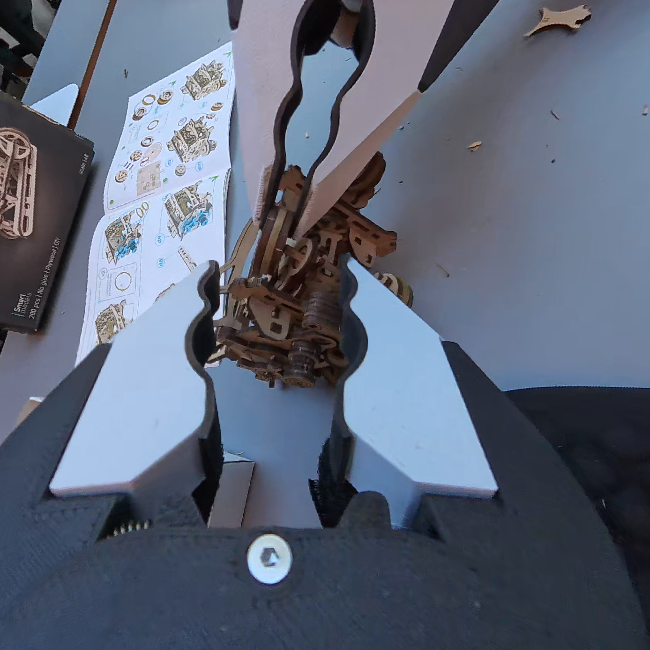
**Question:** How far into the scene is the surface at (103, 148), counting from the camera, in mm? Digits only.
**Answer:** 360

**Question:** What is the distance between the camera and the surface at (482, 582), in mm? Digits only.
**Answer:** 53

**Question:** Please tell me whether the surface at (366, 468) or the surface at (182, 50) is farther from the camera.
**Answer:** surface at (182, 50)

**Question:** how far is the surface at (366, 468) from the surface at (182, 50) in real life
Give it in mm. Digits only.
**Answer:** 447

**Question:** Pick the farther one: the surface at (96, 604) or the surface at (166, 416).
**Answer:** surface at (166, 416)

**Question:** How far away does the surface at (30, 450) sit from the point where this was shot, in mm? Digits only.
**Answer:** 64

